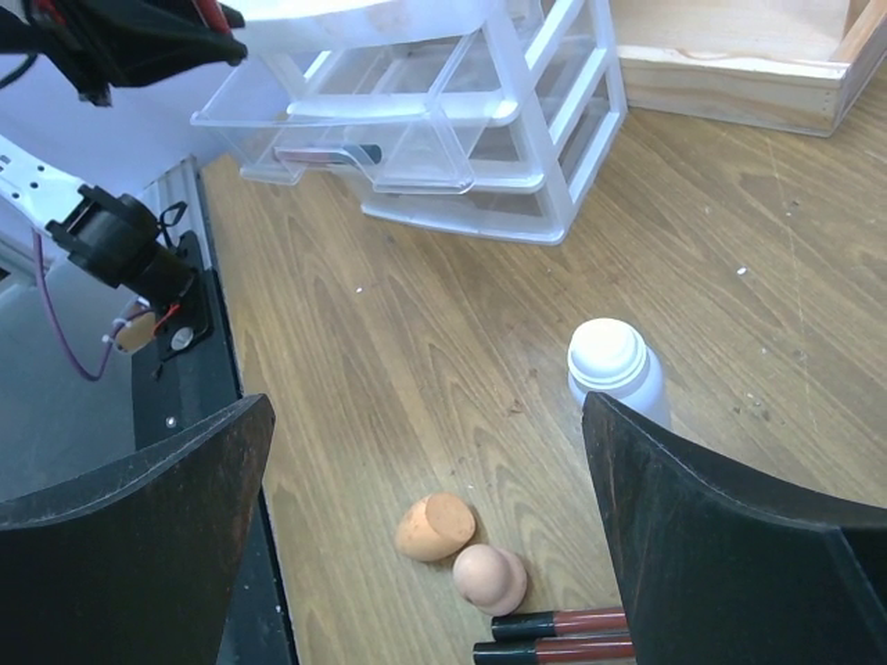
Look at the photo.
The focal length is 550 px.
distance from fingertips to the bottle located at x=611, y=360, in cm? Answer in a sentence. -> The bottle located at x=611, y=360 is located 10.6 cm from the end effector's fingertips.
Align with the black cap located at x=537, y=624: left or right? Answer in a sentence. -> The lateral correction needed for the black cap located at x=537, y=624 is to the right.
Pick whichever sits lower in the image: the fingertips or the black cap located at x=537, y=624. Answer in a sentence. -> In the image, the black cap located at x=537, y=624 appears lower than the fingertips.
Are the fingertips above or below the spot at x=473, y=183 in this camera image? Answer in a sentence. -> In the camera image, the fingertips are below the spot at x=473, y=183.
